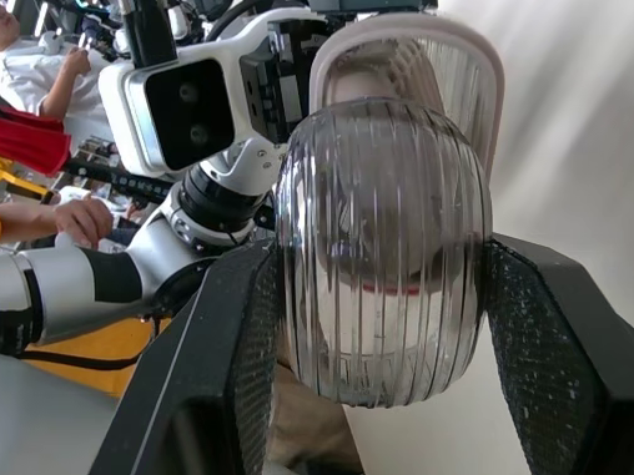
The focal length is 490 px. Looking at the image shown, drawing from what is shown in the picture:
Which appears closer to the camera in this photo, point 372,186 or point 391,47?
point 372,186

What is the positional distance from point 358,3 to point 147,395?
141 millimetres

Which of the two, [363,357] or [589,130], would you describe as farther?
[589,130]

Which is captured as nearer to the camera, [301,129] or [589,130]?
[301,129]

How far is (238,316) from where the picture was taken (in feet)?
0.226

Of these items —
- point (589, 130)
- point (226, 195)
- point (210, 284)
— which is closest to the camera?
point (210, 284)

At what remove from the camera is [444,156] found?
0.094 meters

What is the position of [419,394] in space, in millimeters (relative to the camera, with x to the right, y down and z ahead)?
(20, 31, 97)

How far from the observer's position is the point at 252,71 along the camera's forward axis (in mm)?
194

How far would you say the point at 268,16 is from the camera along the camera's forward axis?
20.2cm

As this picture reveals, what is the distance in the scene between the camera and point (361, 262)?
90 mm

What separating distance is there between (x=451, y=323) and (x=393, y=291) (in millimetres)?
13

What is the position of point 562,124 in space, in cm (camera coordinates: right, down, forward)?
(10.6, -4.9, 20.5)

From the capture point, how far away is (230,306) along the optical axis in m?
0.071

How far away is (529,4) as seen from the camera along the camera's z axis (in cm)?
25.5

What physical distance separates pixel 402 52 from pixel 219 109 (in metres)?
0.100

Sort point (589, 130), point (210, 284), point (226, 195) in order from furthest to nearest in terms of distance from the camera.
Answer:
point (226, 195)
point (589, 130)
point (210, 284)

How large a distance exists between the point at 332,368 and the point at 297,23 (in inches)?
5.49

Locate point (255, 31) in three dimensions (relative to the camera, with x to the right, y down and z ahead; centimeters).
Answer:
(-2.6, -8.6, 20.0)

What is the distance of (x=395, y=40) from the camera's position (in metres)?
0.125

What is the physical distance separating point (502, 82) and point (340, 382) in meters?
0.082

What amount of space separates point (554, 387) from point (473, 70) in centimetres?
8.6

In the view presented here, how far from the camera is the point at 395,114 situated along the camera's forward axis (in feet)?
0.327
